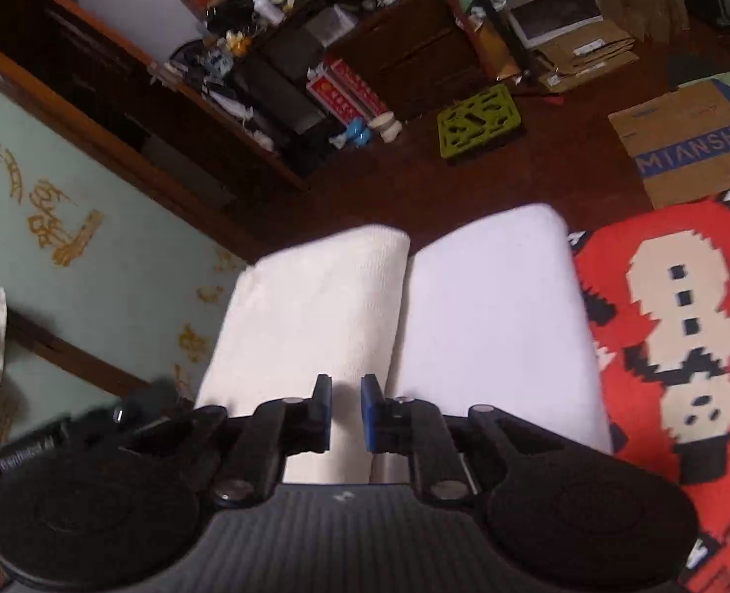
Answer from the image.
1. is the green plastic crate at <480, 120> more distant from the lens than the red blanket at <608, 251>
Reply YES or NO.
YES.
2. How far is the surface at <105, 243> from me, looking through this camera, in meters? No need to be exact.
Depth: 1.10 meters.
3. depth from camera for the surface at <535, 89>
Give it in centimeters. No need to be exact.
104 centimeters, roughly.
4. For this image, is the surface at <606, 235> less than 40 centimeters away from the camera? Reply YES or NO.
YES.
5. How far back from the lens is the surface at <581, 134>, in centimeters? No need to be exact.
That's 85 centimeters.
